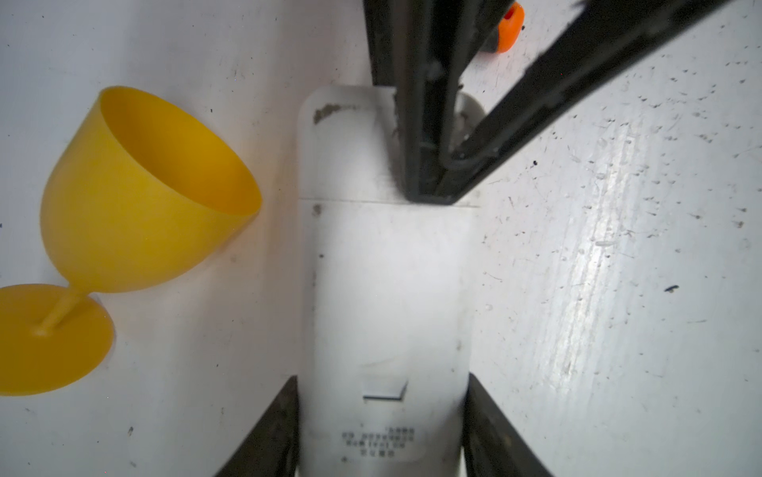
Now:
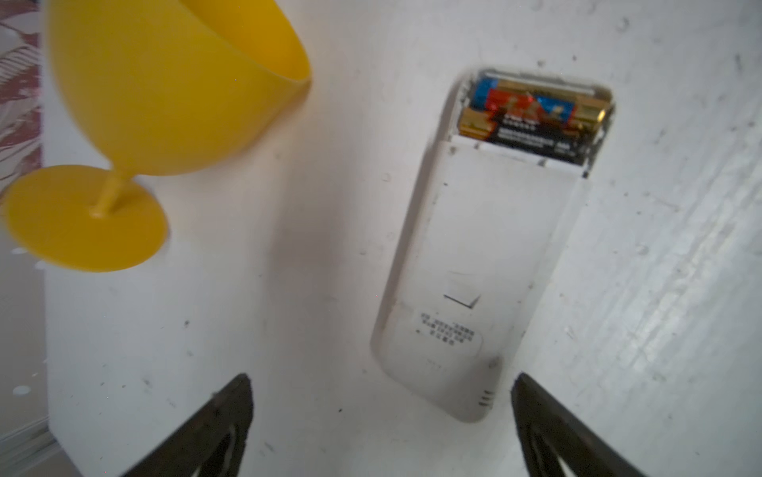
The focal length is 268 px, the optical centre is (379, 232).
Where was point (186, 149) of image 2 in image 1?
[159, 272]
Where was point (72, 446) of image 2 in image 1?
out of view
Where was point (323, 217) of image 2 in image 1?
[275, 307]
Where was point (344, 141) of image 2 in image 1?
[289, 246]
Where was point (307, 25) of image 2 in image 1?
[256, 164]
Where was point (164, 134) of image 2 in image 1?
[143, 265]
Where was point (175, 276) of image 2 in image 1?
[118, 382]
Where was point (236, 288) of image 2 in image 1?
[191, 382]
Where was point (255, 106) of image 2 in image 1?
[220, 236]
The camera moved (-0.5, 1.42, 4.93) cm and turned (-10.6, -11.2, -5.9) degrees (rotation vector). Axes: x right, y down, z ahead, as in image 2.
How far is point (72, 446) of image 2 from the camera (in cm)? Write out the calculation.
In image 1: out of view, so can't triangulate
Depth ≈ 35.7 cm
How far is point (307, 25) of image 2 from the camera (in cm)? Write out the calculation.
In image 1: (256, 164)
Lens distortion: small, but non-square pixels can throw off triangulation
Depth ≈ 13.9 cm
